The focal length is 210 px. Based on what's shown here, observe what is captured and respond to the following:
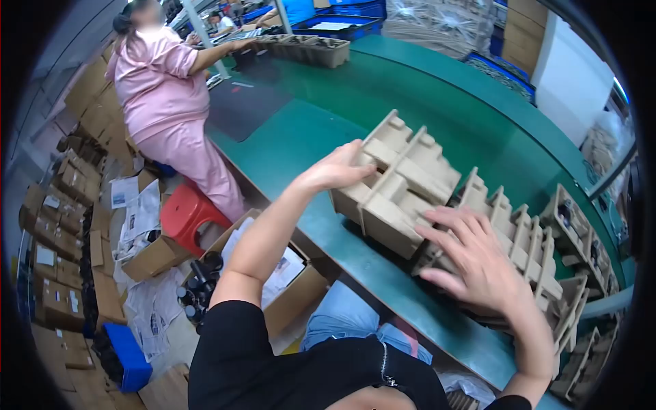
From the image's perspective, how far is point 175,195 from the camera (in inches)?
40.66

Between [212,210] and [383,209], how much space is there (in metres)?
0.977

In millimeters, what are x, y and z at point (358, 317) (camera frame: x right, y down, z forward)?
(95, 300, 518)

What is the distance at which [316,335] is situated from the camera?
0.490 meters

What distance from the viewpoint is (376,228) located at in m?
0.389

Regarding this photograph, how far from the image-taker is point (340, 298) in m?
0.564

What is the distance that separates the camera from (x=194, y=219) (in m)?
0.947

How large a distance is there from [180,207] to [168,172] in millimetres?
1323

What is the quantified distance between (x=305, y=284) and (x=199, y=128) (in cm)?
79.3

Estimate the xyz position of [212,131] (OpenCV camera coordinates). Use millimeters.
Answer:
(-495, -341, 791)

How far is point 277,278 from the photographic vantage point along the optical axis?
847 mm

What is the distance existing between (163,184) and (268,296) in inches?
76.25

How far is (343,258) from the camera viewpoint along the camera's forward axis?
44.7 centimetres

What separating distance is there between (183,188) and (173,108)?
1.971ft

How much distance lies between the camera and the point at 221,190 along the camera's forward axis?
3.084 ft

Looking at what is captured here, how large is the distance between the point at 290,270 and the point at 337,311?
38.0 centimetres

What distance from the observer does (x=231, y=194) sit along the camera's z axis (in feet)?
3.272

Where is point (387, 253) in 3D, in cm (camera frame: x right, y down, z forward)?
(14.2, 10.0, 44.9)
